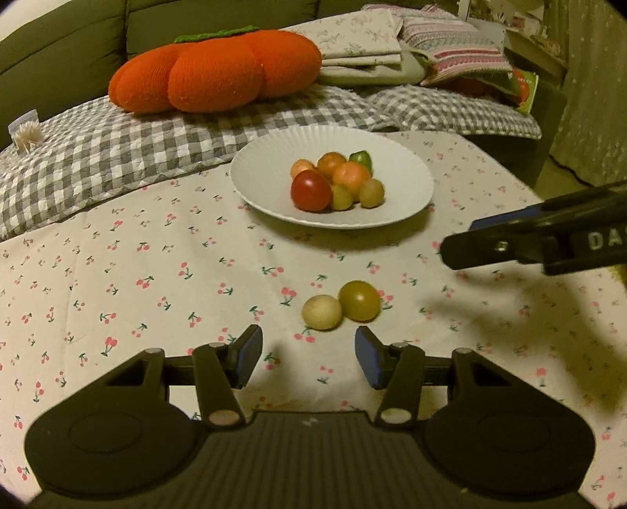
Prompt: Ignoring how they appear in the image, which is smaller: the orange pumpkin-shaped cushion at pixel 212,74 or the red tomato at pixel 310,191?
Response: the red tomato

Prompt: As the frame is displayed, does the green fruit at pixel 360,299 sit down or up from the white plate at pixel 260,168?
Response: down

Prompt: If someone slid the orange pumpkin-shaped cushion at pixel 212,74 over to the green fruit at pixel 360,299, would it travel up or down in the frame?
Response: down

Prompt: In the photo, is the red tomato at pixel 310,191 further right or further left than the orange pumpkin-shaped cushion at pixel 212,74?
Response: right

